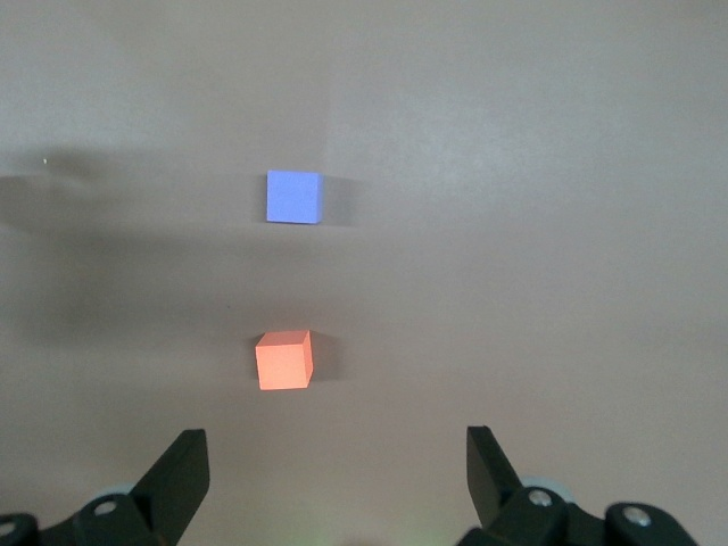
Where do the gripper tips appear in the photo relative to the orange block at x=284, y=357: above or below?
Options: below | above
below
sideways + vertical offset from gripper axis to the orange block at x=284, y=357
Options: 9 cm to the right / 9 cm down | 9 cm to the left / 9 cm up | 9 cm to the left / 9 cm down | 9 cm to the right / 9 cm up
9 cm to the left / 9 cm down
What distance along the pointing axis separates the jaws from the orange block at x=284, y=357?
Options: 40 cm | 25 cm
40 cm
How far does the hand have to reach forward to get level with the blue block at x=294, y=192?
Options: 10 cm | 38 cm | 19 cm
38 cm
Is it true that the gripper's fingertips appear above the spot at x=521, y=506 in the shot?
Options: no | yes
yes
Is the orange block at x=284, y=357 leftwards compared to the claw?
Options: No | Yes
Yes
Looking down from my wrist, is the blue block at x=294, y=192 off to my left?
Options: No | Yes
Yes
